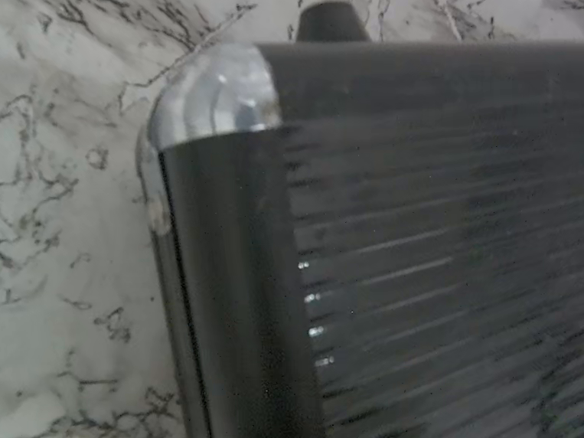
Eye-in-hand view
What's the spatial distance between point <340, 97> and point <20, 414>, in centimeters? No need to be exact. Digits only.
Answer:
9
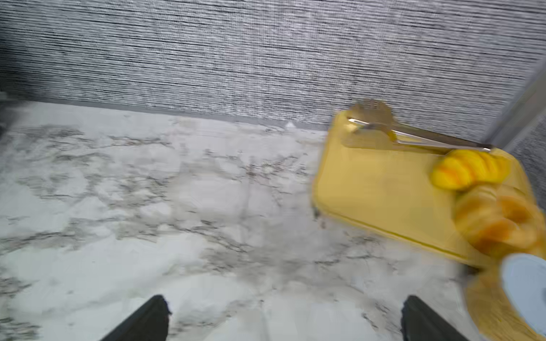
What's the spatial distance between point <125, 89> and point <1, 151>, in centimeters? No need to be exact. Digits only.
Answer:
19
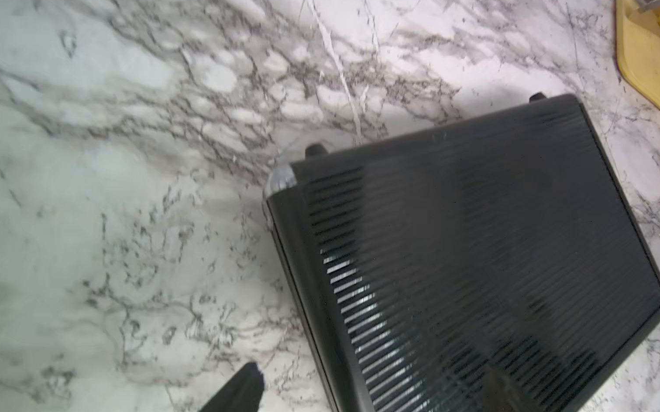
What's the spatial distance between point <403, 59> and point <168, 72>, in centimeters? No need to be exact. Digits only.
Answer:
19
